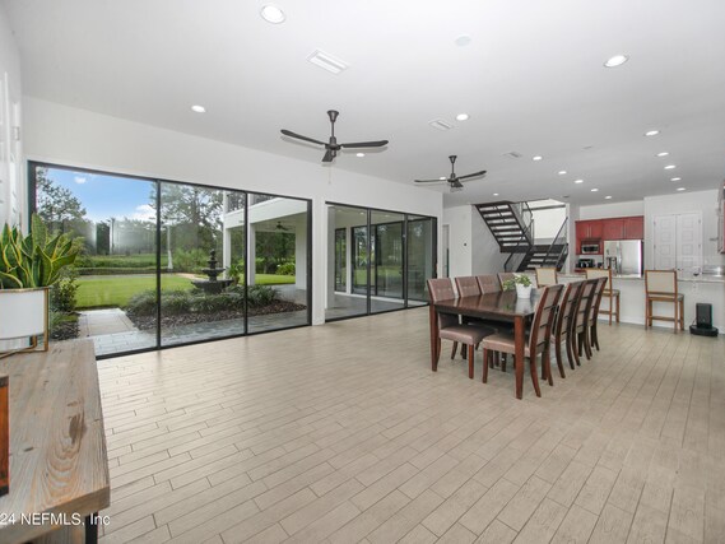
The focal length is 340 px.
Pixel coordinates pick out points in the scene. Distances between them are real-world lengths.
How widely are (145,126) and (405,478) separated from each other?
201 inches

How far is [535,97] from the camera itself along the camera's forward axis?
11.7 feet

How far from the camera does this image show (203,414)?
2827 millimetres

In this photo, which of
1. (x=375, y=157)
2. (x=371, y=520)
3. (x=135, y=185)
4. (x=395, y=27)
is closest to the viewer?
(x=371, y=520)

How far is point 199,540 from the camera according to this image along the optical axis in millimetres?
1589

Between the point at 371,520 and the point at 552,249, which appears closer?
the point at 371,520

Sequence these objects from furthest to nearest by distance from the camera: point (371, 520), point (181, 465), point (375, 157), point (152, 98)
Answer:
point (375, 157)
point (152, 98)
point (181, 465)
point (371, 520)

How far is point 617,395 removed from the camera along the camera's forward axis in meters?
3.03

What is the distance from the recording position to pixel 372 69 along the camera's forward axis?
3161mm

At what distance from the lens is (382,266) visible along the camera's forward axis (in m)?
8.56

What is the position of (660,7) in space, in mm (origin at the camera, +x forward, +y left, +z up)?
(2271, -2073, 1839)

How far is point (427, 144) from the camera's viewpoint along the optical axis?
17.0ft

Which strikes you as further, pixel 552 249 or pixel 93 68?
pixel 552 249

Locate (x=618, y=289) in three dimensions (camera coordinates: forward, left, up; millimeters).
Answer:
(6367, -4964, -344)

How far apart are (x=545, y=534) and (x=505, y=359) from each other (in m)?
2.36

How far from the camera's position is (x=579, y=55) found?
111 inches

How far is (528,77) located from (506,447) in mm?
3249

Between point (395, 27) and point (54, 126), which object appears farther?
point (54, 126)

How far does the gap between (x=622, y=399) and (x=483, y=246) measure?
812 centimetres

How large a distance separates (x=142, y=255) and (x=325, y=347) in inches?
107

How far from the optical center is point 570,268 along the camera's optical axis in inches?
400

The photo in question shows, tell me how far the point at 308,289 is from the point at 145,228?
8.83 feet

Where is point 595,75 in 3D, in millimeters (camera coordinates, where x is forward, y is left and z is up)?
(3125, -2212, 1857)
